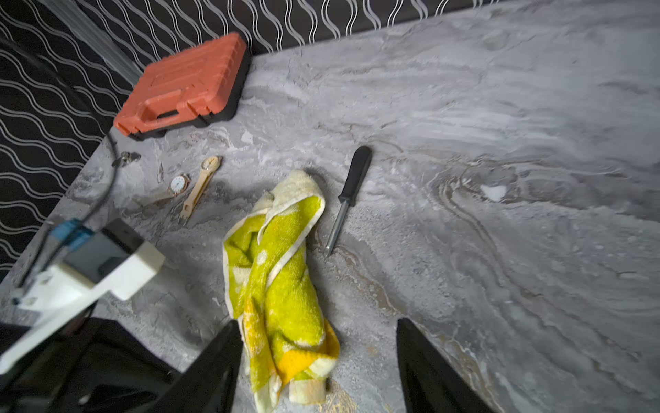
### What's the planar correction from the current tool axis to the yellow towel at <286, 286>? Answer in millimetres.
Go 35 millimetres to the left and 82 millimetres down.

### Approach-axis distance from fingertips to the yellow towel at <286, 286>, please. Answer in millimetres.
Approximately 106 millimetres.

